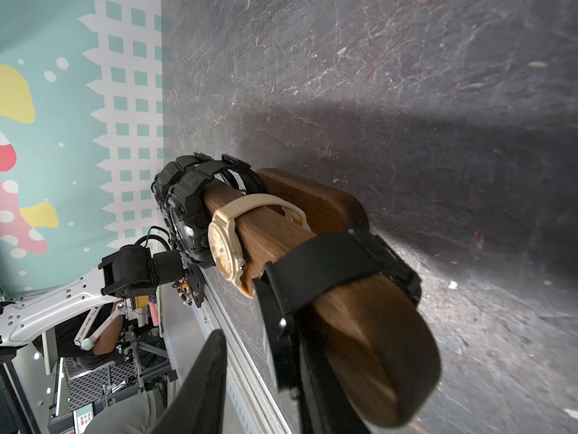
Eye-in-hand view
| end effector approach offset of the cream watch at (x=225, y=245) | 4.3 centimetres |
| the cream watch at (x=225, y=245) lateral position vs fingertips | Left: 1.7 centimetres |
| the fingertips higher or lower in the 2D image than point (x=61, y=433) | Higher |
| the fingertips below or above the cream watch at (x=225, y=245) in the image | Below |
